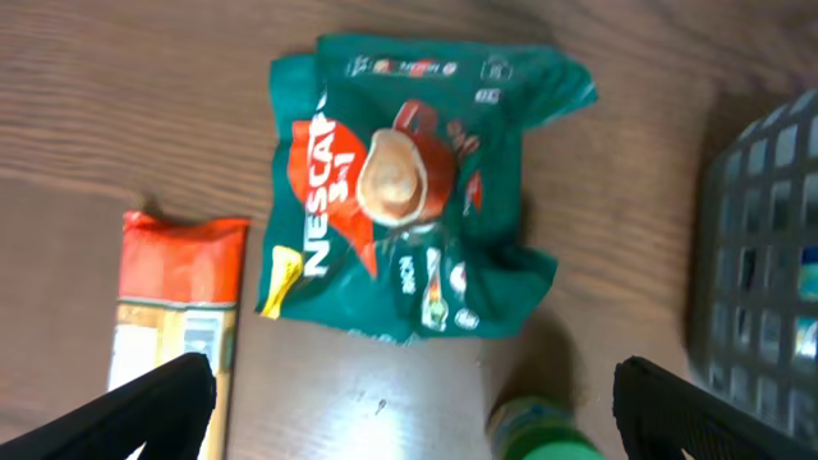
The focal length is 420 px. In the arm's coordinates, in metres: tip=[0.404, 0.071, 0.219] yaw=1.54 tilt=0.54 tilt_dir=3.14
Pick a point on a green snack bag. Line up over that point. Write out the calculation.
Green snack bag: pixel (399, 266)
Where the gripper would land: (414, 309)
Error right in the picture ≈ -0.009 m
Error up in the picture ≈ 0.026 m
Picture right, in the arm's axes = (cos(yaw), sin(yaw)) = (cos(1.54), sin(1.54)) = (0.031, 1.000)
Picture up, in the arm's axes = (-sin(yaw), cos(yaw)) = (-1.000, 0.031)
Move = error right * picture right + error up * picture up = -0.009 * (0.031, 1.000) + 0.026 * (-1.000, 0.031) = (-0.026, -0.008) m
Target = tip + move = (0.404, 0.071) + (-0.026, -0.008) = (0.378, 0.063) m
Length of the move = sqrt((-0.026)^2 + (-0.008)^2) = 0.027 m
Lined up to begin with (within 0.02 m)? 0.027 >= 0.02, so no
